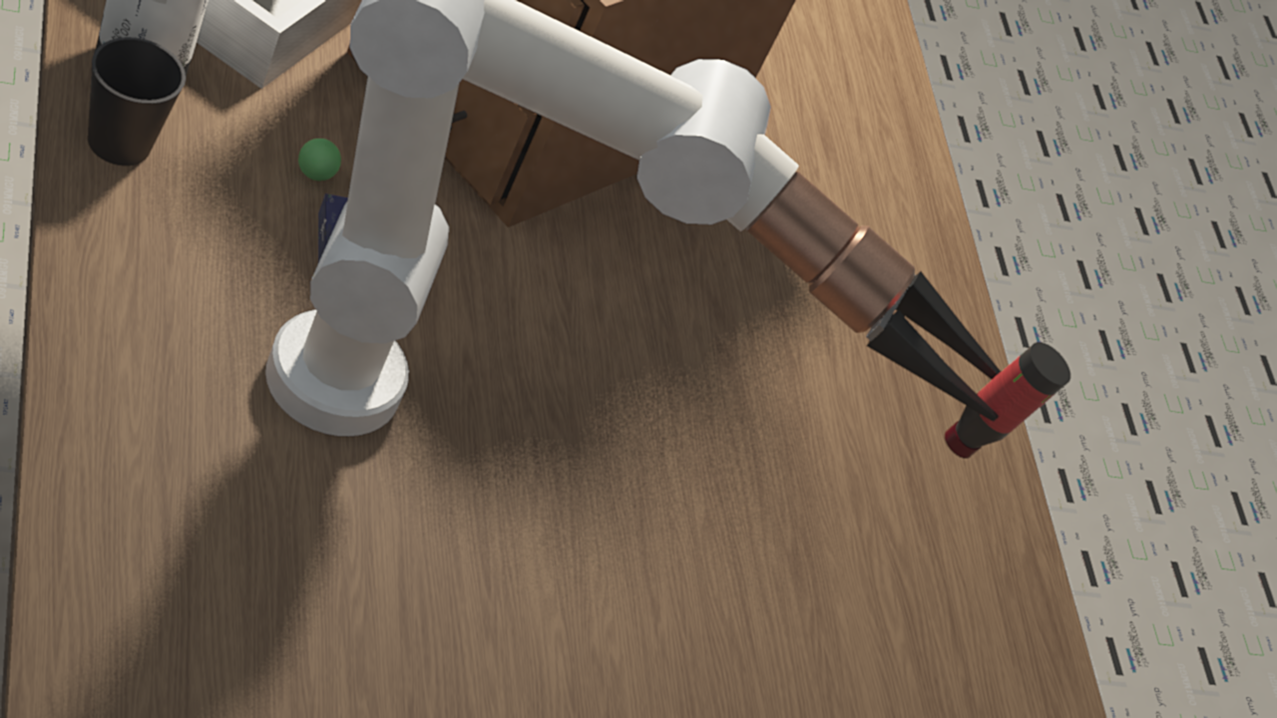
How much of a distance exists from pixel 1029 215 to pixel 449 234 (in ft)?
6.732

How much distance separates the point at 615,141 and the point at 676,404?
1.362ft

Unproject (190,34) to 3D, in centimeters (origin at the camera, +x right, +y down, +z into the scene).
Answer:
(-41.4, -30.0, 225.2)

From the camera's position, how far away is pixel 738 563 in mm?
2175

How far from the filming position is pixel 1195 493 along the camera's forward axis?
3869 mm

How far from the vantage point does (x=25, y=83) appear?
3577mm

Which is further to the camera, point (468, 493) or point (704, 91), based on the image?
point (468, 493)

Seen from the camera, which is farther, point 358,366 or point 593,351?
point 593,351

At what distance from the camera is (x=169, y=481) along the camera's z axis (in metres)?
2.021

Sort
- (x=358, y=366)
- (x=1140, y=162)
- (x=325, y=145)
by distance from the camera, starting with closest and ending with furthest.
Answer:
(x=358, y=366) → (x=325, y=145) → (x=1140, y=162)

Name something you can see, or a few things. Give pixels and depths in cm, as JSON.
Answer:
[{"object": "ball", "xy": [319, 160], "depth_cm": 227.7}, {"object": "bottle", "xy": [1011, 399], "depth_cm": 197.4}]

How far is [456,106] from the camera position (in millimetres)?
2327

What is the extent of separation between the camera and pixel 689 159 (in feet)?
6.345

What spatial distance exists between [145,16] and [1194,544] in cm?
213.7

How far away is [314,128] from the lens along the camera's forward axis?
2.352 meters

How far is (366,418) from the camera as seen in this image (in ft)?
6.893

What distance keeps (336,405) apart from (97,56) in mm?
395

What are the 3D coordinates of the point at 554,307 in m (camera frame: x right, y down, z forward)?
(-0.080, -0.049, 2.305)
